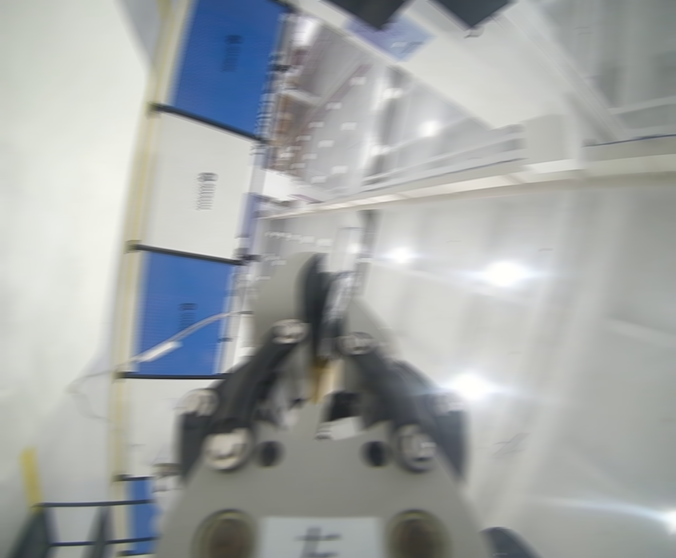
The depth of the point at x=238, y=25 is 2.50 m.
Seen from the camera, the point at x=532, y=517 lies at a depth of 4.23 m.
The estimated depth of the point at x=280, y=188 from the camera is 10.03 m.
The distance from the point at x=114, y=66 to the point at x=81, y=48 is 0.10 m.
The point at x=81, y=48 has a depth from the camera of 0.23 m.
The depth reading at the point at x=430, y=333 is 6.85 m.
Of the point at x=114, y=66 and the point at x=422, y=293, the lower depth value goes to the point at x=114, y=66.
